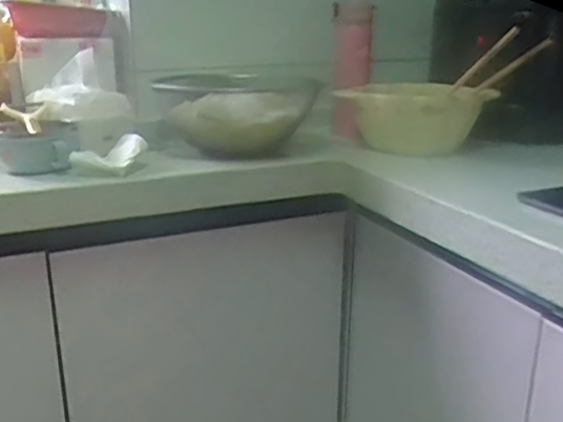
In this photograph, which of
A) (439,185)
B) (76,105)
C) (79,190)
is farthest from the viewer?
(439,185)

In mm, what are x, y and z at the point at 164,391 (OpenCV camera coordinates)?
(-201, 309, 1037)

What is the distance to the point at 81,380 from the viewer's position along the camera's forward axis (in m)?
0.990

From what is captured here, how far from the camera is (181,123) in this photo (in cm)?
81.0

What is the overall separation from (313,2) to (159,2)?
0.365 metres

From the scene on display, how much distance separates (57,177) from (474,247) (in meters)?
0.478

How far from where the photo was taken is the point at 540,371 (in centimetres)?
65.1

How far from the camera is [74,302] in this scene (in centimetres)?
93.6

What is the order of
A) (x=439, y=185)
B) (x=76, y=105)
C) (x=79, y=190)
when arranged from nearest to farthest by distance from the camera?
(x=79, y=190) < (x=76, y=105) < (x=439, y=185)

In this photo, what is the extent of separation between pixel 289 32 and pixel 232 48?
152mm

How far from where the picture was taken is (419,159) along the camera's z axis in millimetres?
926

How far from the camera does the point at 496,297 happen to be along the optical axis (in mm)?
656

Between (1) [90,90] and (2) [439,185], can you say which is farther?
(2) [439,185]

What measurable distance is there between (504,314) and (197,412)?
0.596 meters

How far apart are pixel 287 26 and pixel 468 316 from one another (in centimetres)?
54.6

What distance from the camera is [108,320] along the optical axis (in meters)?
0.970

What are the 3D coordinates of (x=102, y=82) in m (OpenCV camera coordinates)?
(-0.298, -0.214, 1.001)

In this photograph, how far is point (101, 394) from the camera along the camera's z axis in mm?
1005

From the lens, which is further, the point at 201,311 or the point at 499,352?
the point at 201,311

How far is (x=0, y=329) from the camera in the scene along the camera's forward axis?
855 millimetres

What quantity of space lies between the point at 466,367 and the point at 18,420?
25.95 inches

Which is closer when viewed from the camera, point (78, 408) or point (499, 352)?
point (499, 352)

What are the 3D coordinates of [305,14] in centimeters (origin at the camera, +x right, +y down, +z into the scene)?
(3.7, -30.7, 95.0)
